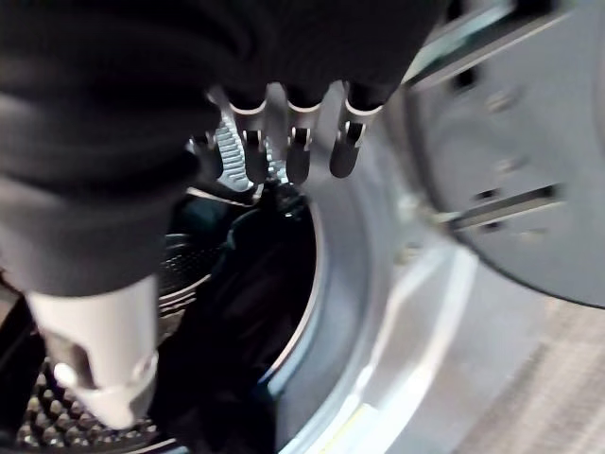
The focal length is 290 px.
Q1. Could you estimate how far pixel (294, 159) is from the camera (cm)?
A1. 15.9 centimetres

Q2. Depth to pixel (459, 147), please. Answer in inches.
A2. 5.9 inches

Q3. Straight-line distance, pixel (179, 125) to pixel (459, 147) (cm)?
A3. 14.5 centimetres

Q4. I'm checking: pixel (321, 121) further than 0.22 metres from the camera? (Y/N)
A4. N

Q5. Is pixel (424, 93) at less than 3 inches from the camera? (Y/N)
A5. N

